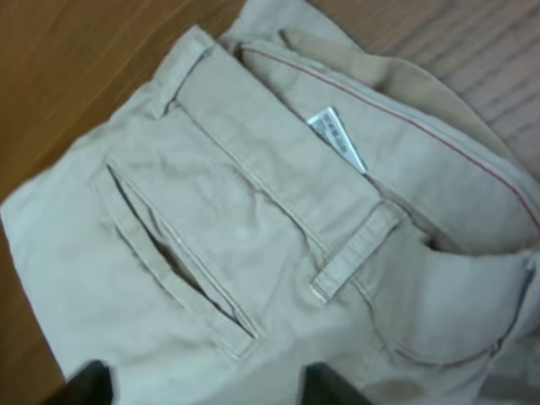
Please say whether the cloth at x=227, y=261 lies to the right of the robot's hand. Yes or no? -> Yes.
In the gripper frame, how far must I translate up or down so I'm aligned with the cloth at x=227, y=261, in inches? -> Down: 2.0in.
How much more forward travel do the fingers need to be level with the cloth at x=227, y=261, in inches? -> About 5.5in.
